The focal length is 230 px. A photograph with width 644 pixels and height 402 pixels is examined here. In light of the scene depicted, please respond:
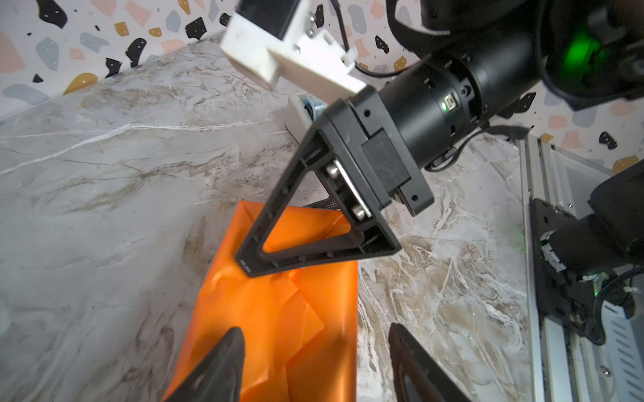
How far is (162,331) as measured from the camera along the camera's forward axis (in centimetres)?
20.7

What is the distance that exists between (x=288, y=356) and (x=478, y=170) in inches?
18.27

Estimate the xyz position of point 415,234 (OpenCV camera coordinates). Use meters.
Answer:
(0.135, 0.033, 0.315)

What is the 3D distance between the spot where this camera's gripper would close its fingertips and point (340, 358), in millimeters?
16

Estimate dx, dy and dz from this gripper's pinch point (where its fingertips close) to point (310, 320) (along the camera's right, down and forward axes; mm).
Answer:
(-4, 1, 16)

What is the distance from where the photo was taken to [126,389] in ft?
0.598

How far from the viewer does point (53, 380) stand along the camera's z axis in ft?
0.583

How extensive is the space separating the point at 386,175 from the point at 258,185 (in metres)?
0.238

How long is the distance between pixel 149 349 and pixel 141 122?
0.996 feet

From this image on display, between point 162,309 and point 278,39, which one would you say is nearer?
point 278,39

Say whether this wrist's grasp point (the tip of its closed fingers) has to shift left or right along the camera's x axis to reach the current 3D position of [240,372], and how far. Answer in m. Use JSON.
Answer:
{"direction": "left", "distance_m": 0.031}

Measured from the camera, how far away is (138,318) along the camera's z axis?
8.22 inches

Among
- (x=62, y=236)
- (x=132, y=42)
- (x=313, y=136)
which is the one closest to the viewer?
(x=313, y=136)

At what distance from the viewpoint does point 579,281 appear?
0.310 metres

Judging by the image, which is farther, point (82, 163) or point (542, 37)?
point (82, 163)

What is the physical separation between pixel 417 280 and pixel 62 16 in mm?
620

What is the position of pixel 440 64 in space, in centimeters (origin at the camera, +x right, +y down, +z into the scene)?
(7.0, -7.8, 12.9)

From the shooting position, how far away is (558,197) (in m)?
0.429

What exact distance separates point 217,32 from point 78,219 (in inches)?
20.76

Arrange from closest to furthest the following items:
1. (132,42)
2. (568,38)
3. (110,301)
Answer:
(568,38), (110,301), (132,42)

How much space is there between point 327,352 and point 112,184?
0.324 metres

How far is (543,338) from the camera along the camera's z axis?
268mm

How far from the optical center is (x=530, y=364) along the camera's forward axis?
24.8cm

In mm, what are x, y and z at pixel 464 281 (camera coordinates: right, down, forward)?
(188, 87, 288)

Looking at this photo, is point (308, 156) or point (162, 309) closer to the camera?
point (308, 156)

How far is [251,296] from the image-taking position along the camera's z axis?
0.379 ft

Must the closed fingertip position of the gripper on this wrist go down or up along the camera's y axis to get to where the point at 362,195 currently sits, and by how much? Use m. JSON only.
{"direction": "up", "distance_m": 0.056}
